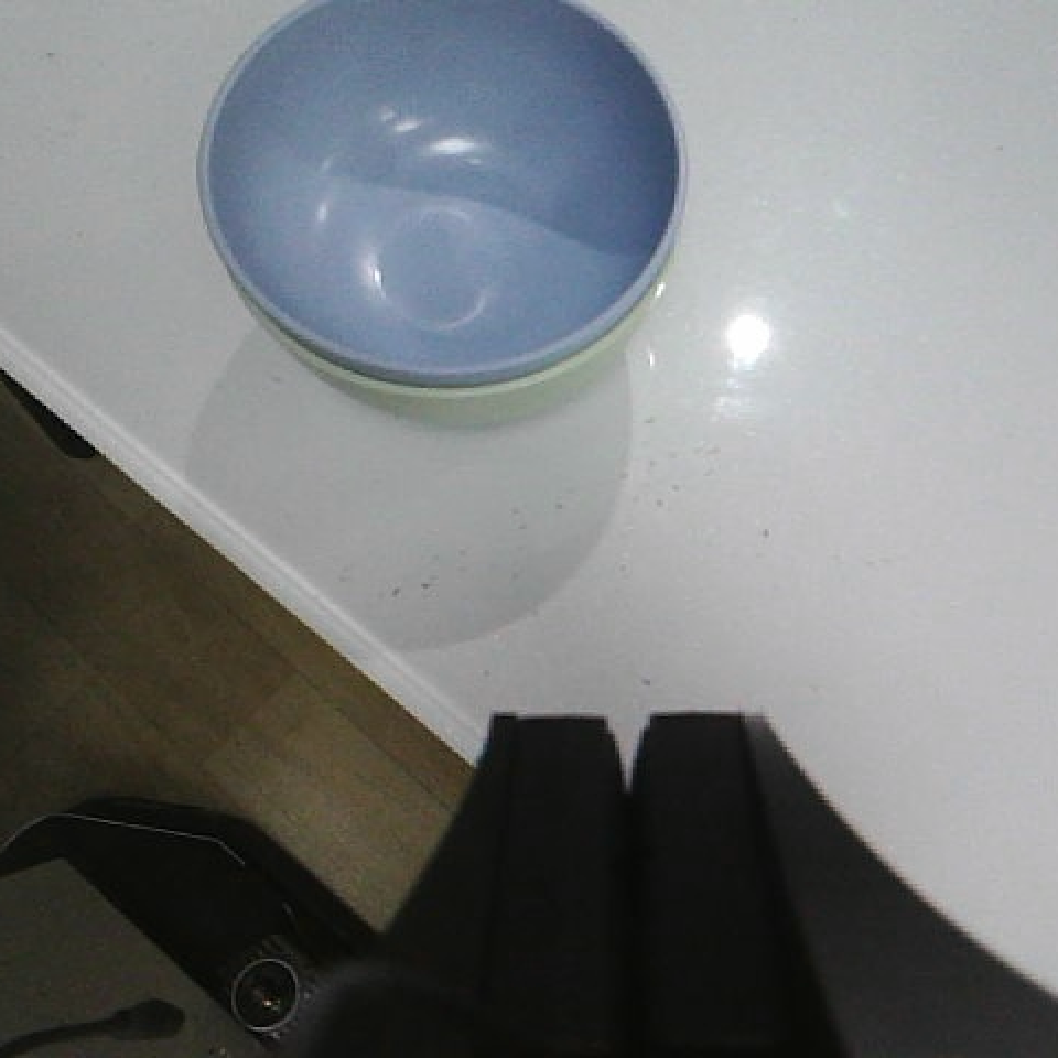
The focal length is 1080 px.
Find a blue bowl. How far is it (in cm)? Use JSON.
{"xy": [441, 181], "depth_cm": 36.1}
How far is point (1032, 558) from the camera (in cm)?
34.2
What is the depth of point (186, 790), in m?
1.038
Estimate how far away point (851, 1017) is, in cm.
7.1
